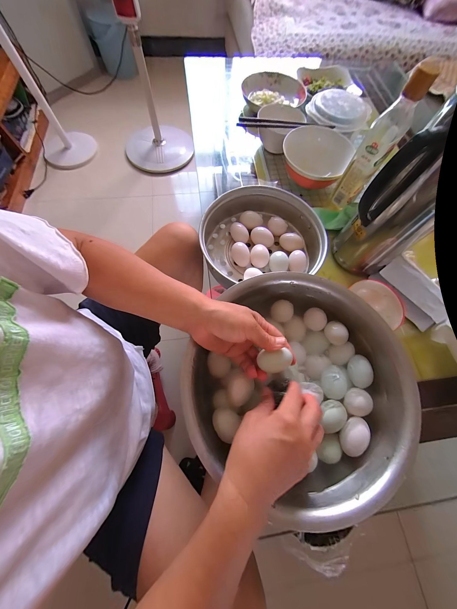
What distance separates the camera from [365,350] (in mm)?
356

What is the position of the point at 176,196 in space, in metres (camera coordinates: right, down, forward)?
(-0.276, -0.572, 1.130)

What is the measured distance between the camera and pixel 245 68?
79.4 centimetres

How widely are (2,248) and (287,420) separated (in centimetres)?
32.4

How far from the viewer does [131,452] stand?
1.088 feet

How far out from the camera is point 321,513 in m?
0.246

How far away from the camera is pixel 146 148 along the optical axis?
1.194 meters

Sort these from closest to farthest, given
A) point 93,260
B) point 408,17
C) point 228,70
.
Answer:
point 93,260, point 228,70, point 408,17

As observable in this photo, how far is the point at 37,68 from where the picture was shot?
3.584 feet

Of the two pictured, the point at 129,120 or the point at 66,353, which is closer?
the point at 66,353

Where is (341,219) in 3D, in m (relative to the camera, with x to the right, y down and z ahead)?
(0.258, -0.194, 0.488)

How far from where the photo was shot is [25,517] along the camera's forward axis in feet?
0.582

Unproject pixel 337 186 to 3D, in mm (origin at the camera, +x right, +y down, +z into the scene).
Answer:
(248, -269, 485)

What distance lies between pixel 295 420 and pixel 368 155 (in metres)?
0.477

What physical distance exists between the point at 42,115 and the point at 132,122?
0.445 meters

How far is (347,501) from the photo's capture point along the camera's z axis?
0.826 ft

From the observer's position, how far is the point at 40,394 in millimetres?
204

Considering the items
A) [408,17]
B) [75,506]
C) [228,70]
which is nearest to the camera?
[75,506]

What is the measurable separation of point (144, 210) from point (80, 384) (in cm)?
114.5

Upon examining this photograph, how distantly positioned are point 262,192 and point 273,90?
0.493 metres

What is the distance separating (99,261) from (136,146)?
1.302 meters

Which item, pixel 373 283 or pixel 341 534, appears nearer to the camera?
pixel 373 283
